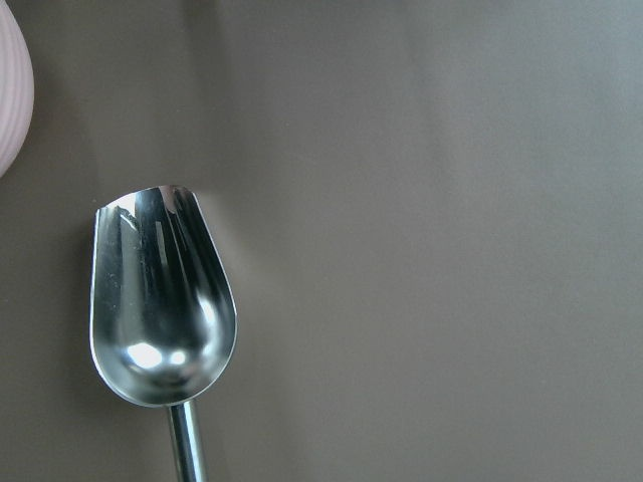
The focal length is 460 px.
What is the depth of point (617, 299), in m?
0.33
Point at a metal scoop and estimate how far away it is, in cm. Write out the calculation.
Position in the image: (164, 313)
Edge pixels: (90, 333), (235, 333)
Apparent size = 235 − 90 = 145 px
Actual size ≈ 9.6 cm
Distance = focal length × actual size ÷ apparent size = 460 × 9.6 ÷ 145 = 30.5 cm
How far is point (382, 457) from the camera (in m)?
0.34
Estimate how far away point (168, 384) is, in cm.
30.6
